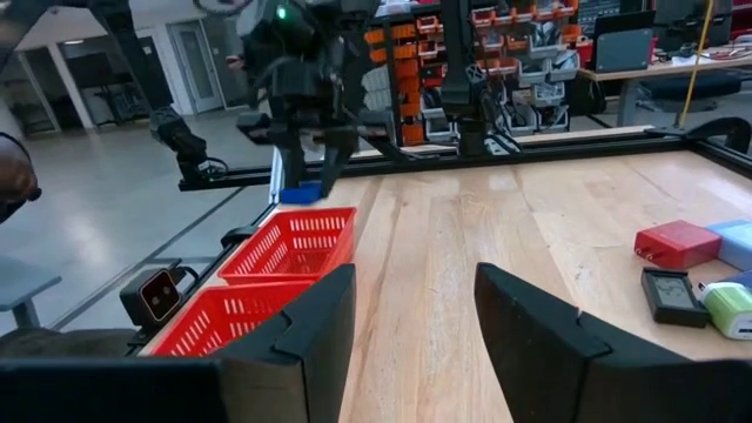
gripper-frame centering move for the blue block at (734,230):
13 in right and 4 in down
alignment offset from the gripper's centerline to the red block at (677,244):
11 in right and 4 in down
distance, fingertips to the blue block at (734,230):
17 in
